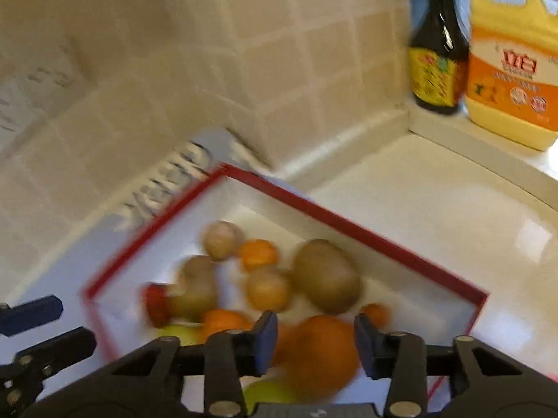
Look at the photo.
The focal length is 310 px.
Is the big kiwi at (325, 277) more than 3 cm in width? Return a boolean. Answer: True
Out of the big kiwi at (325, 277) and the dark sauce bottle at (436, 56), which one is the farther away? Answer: The dark sauce bottle
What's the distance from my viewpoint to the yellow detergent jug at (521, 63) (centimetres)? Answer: 25.6 cm
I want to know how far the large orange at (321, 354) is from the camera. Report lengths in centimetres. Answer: 19.5 cm
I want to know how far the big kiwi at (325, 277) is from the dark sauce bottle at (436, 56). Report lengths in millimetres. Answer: 329 mm
